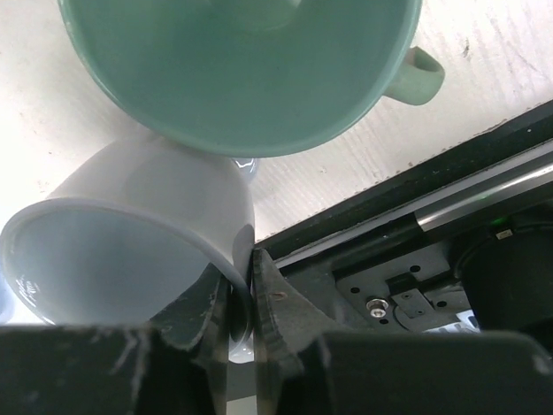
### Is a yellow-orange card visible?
no

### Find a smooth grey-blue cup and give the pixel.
(127, 234)

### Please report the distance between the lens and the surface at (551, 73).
16.3 cm

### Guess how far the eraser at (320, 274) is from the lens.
no eraser in this image

